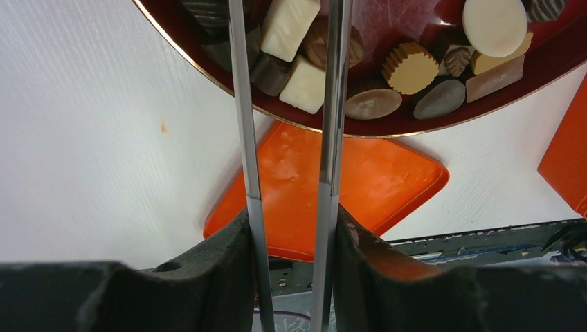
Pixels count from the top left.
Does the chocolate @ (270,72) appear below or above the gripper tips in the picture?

The chocolate @ (270,72) appears above the gripper tips in the picture.

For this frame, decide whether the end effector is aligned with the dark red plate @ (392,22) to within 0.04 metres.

No

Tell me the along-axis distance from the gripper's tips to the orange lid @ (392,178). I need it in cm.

8.8 centimetres forward.

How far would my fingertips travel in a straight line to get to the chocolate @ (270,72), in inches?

The gap is 2.8 inches.

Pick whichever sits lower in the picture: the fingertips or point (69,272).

Point (69,272) is lower in the picture.

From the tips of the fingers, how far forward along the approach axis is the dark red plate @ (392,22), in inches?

3.5 inches forward.

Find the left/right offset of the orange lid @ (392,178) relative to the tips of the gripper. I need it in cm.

From here, 9.0 centimetres right.

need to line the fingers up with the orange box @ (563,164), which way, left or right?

Right, that's it.

